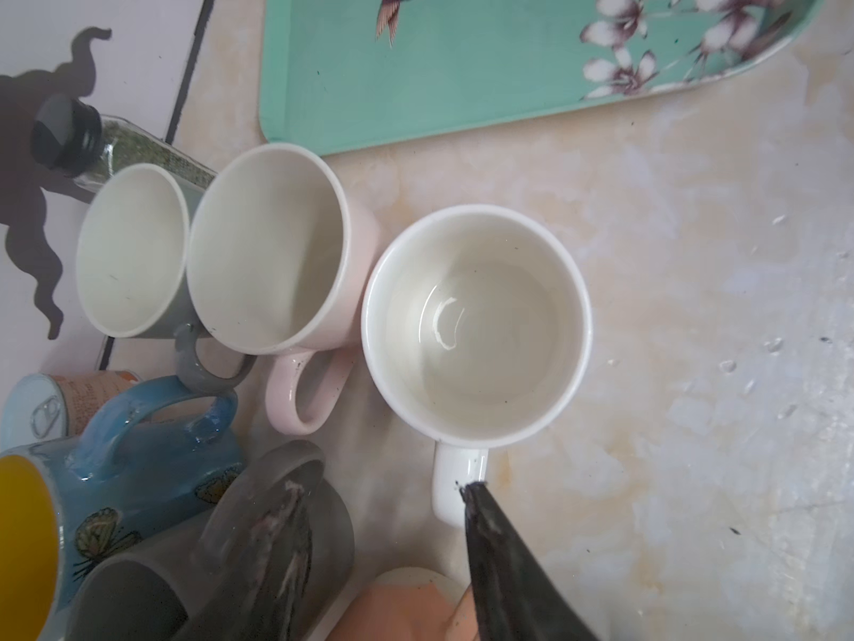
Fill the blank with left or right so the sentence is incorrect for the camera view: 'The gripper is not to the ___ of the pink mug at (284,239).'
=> right
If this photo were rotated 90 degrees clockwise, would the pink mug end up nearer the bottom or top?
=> top
